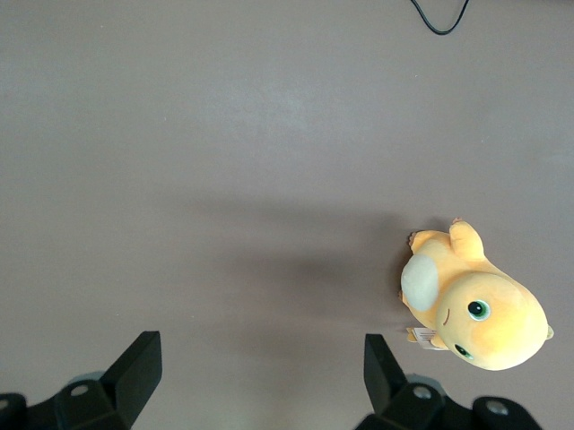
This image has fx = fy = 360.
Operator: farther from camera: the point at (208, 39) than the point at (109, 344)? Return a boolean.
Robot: False
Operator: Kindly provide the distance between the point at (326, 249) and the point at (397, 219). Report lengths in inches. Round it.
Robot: 5
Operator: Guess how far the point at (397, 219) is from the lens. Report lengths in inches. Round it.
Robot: 23
